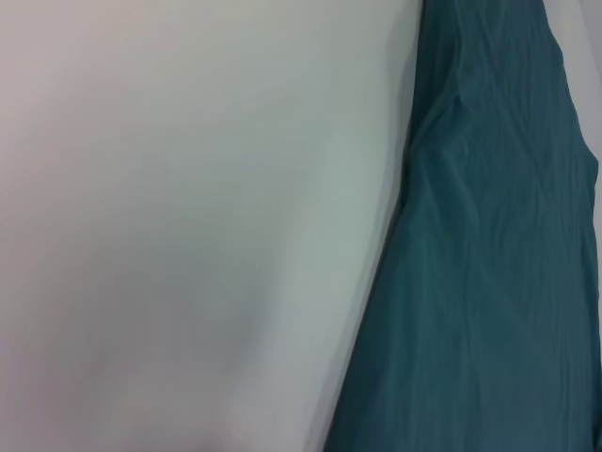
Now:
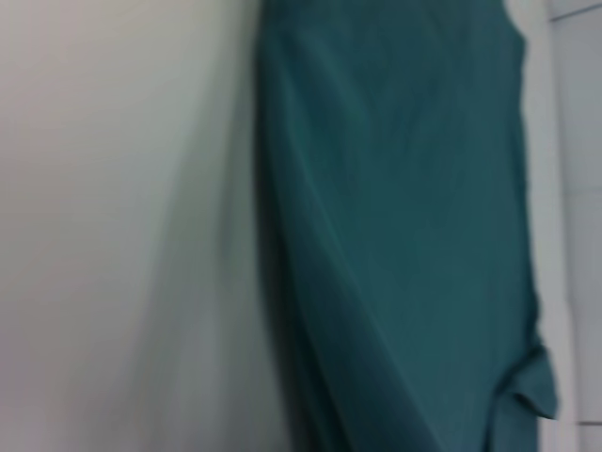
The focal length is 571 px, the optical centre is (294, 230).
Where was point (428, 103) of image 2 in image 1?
[522, 210]
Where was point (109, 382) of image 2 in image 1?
[321, 381]
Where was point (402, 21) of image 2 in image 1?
[506, 141]
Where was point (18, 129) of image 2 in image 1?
[294, 202]
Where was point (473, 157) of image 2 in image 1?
[555, 262]
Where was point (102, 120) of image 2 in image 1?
[330, 200]
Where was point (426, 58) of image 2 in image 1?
[522, 173]
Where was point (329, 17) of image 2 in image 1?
[459, 137]
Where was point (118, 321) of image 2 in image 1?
[328, 340]
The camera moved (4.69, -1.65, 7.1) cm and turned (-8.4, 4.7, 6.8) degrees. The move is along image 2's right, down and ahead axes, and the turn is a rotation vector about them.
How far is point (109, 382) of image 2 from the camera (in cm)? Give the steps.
Match in image 1: (321, 381)
Lens distortion: small
Without the rotation = (321, 381) rotated by (8.4, -4.7, -6.8) degrees = (286, 293)
Disparity in x = 286 - 109 = 177 px
Pixels from centre = 286 - 294 = -8 px
Depth = (focal length * move right - pixels from centre * move ahead) / disparity = (571 * 4.69 - (-8) * 7.1) / 177 = (2677.99 - (-56.8)) / 177 = 2734.79 / 177 = 15.5 cm
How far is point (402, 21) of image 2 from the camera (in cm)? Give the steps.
Match in image 1: (506, 141)
Lens distortion: small
Without the rotation = (506, 141) rotated by (8.4, -4.7, -6.8) degrees = (444, 34)
Disparity in x = 444 - 402 = 42 px
Pixels from centre = 444 - 294 = 150 px
Depth = (focal length * move right - pixels from centre * move ahead) / disparity = (571 * 4.69 - 150 * 7.1) / 42 = (2677.99 - 1065) / 42 = 1612.99 / 42 = 38.4 cm
